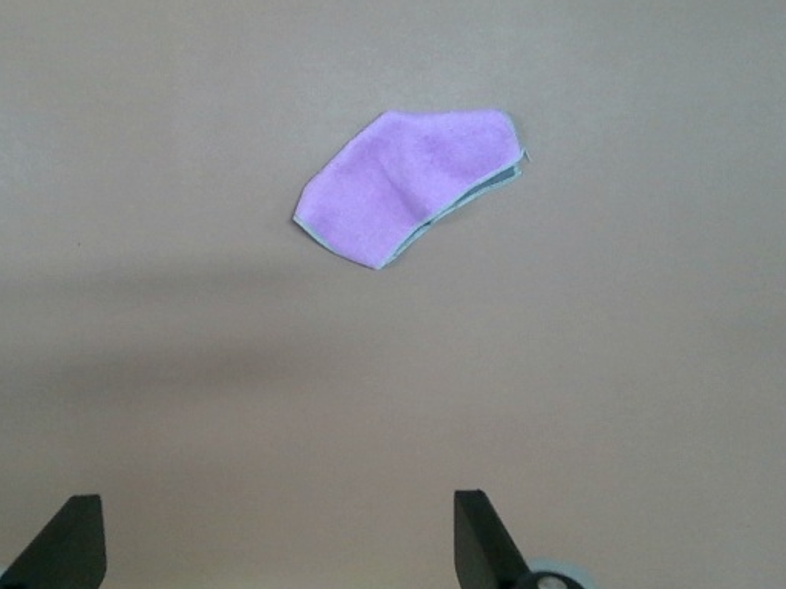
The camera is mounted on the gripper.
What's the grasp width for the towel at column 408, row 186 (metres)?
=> 0.115
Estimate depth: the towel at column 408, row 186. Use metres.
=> 0.604
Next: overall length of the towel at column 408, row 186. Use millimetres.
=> 227
